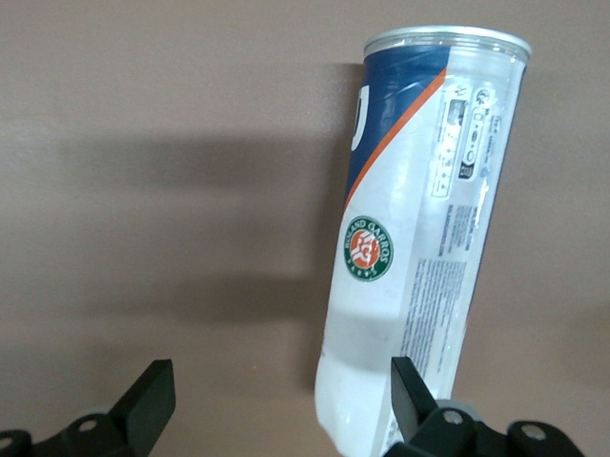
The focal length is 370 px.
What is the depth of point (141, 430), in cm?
11.9
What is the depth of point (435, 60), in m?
0.141
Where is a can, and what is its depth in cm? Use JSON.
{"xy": [439, 92], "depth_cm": 14.3}
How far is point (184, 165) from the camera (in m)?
0.222
